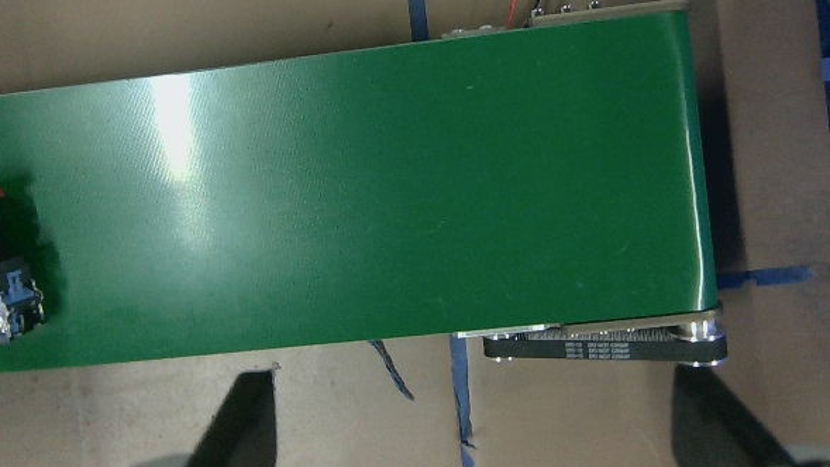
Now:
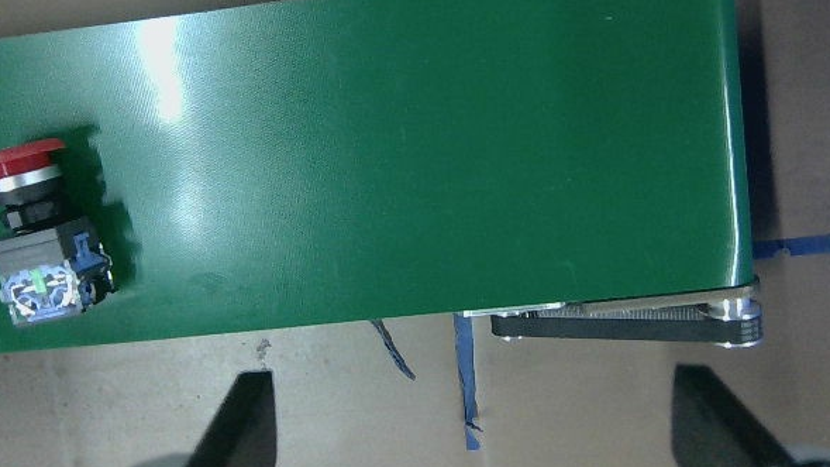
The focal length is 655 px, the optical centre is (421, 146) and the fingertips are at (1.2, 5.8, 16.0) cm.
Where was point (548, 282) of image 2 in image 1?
[535, 306]
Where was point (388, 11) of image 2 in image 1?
[387, 68]
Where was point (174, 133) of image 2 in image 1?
[177, 176]
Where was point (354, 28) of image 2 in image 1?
[355, 83]
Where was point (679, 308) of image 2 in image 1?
[652, 330]
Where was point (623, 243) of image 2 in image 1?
[601, 271]
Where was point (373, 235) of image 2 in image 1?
[372, 265]
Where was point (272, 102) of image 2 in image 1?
[275, 149]
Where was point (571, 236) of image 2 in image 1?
[554, 264]
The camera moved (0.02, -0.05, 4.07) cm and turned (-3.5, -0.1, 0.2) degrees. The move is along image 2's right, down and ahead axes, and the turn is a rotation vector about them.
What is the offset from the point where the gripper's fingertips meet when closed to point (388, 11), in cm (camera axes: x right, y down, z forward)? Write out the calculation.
In image 1: (387, 68)
Lens distortion: small
With the camera's turn undone = (387, 68) rotated by (3.5, 0.1, -0.2) degrees = (387, 27)
Shift in y = 27 - 11 = 16 px
Pixels from centre = 27 - 146 = -119 px
Depth = (focal length * move down - pixels from centre * move ahead) / shift = (655 * (-0.05) - (-119) * 4.07) / 16 = (-32.75 - (-484.33)) / 16 = 451.58 / 16 = 28.2 cm
Right of the camera = (x - centre x) * depth / focal length = (388 - 421) * 28.2 / 655 = -1.4 cm
Down from the camera = (y - centre y) * depth / focal length = (11 - 146) * 28.2 / 655 = -5.8 cm
Offset = (right, down, depth) - fingertips = (-1.4, -5.8, 28.2) - (1.2, 5.8, 16.0) = (-2.6, -11.6, 12.2) cm
Would the fingertips close on that exact spot? no
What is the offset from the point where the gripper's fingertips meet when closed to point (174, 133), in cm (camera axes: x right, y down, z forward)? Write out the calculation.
In image 1: (177, 176)
Lens distortion: small
With the camera's turn undone = (177, 176) rotated by (3.5, 0.1, -0.2) degrees = (179, 137)
Shift in x = 179 - 174 = 5 px, too small to triangulate
Depth ≈ 30.4 cm
Right of the camera = (x - centre x) * depth / focal length = (174 - 421) * 30.4 / 655 = -11.5 cm
Down from the camera = (y - centre y) * depth / focal length = (133 - 146) * 30.4 / 655 = -0.6 cm
Offset = (right, down, depth) - fingertips = (-11.5, -0.6, 30.4) - (1.2, 5.8, 16.0) = (-12.7, -6.4, 14.4) cm
Would the fingertips close on that exact spot? no
